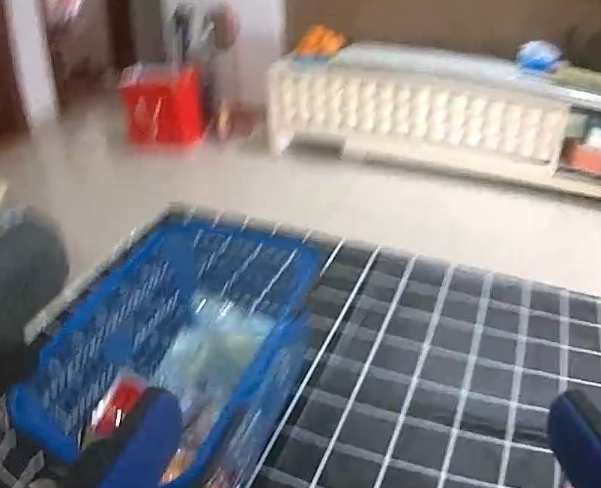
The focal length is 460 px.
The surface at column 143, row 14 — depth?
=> 2.88m
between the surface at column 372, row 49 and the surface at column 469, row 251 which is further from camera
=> The surface at column 372, row 49
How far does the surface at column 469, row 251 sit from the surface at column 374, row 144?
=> 0.62m
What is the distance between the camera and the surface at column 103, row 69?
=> 3.28m
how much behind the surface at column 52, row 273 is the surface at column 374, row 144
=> 0.88m
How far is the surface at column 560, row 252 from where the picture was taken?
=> 1.23m
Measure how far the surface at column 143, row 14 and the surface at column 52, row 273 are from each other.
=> 2.76m
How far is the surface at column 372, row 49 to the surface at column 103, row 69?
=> 2.53m
